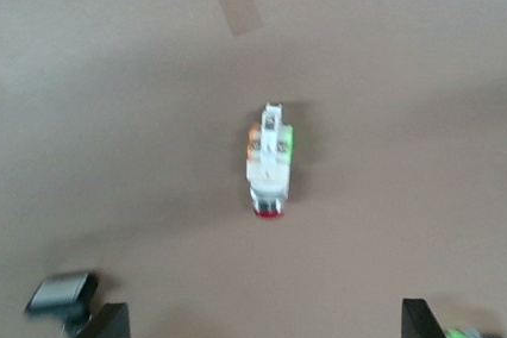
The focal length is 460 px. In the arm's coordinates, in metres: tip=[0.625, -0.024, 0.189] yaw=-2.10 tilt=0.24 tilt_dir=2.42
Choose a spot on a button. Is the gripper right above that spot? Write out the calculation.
Button: pixel (269, 162)
Spot straight below the gripper: (295, 135)
Error right in the picture ~ -0.017 m
Error up in the picture ~ -0.010 m
Picture right, in the arm's axes = (cos(yaw), sin(yaw)) = (cos(-2.10), sin(-2.10)) = (-0.505, -0.863)
Picture up, in the arm's axes = (-sin(yaw), cos(yaw)) = (0.863, -0.505)
Move = error right * picture right + error up * picture up = -0.017 * (-0.505, -0.863) + (-0.010) * (0.863, -0.505) = (0.000, 0.020) m
Goal = tip + move = (0.625, -0.024) + (0.000, 0.020) = (0.625, -0.004) m
Length of the move = sqrt(0.000**2 + 0.020**2) = 0.02000 m
Lined up (within 0.02 m)? 0.02000 >= 0.02, so no
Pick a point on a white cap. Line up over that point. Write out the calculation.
White cap: pixel (62, 293)
Spot straight below the gripper: (295, 135)
Error right in the picture ~ -0.197 m
Error up in the picture ~ -0.131 m
Picture right, in the arm's axes = (cos(yaw), sin(yaw)) = (cos(-2.10), sin(-2.10)) = (-0.505, -0.863)
Picture up, in the arm's axes = (-sin(yaw), cos(yaw)) = (0.863, -0.505)
Move = error right * picture right + error up * picture up = -0.197 * (-0.505, -0.863) + (-0.131) * (0.863, -0.505) = (-0.014, 0.236) m
Goal = tip + move = (0.625, -0.024) + (-0.014, 0.236) = (0.611, 0.212) m
Length of the move = sqrt((-0.014)**2 + 0.236**2) = 0.236 m
Lined up before moving (within 0.02 m)? 0.236 >= 0.02, so no
